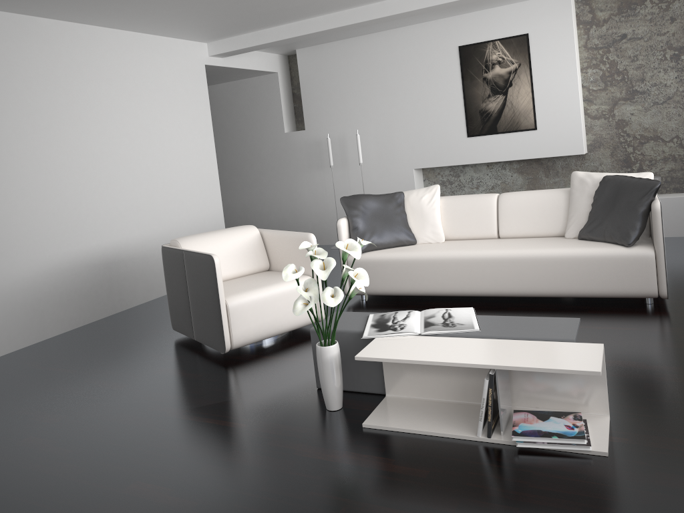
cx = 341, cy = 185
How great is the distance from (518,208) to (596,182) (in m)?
0.60

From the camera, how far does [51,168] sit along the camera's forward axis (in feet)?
15.3

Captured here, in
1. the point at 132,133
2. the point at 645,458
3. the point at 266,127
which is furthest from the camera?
the point at 266,127

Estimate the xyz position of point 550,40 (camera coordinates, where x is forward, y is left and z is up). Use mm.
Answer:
(6000, -2123, 1484)

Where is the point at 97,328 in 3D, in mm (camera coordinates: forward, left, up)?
(4657, 1933, -1133)

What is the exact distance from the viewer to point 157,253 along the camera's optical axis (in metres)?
5.57

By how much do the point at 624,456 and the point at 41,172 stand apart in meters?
4.30

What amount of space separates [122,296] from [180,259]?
1.62m

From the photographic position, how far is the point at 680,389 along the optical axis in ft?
8.42

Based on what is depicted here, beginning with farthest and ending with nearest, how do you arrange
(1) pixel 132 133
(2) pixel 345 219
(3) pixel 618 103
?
1. (3) pixel 618 103
2. (1) pixel 132 133
3. (2) pixel 345 219

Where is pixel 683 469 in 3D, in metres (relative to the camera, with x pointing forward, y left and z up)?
(1.99, -1.15, -0.96)

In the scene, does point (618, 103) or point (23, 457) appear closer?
point (23, 457)

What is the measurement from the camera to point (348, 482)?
2135 millimetres

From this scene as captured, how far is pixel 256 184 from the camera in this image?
7.93 meters

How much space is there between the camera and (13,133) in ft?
14.4

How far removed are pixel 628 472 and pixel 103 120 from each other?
464 centimetres

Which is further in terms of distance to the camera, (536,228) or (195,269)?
(536,228)

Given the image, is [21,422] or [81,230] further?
[81,230]

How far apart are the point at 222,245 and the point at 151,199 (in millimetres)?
1669

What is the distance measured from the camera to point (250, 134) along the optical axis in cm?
788

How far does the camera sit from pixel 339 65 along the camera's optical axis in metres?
7.15

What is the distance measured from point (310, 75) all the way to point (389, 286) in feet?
12.2

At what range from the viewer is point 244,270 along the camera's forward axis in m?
4.23
